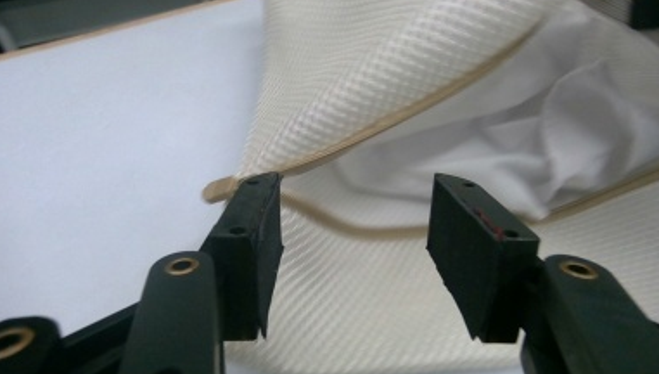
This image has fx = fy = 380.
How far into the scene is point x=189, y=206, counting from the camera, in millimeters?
213
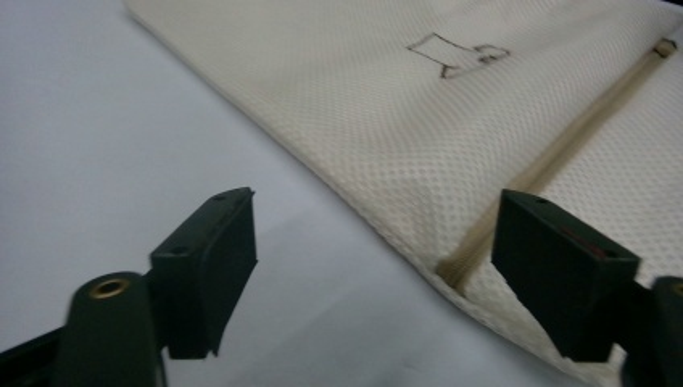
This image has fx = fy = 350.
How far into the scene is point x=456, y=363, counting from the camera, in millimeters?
121
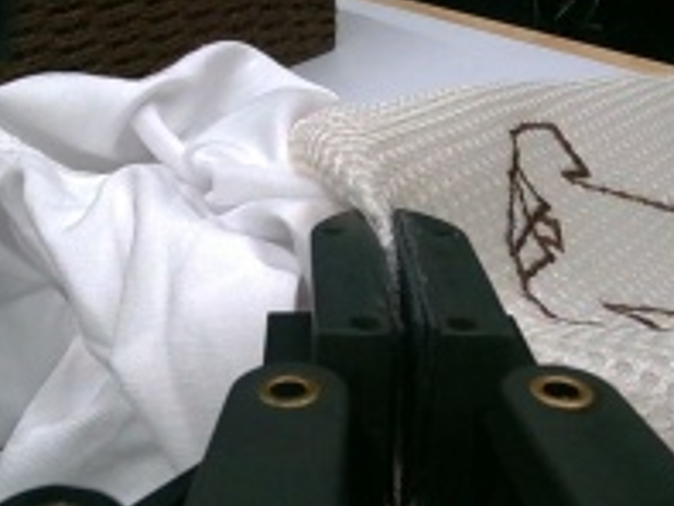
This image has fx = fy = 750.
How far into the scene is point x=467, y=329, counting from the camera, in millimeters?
79
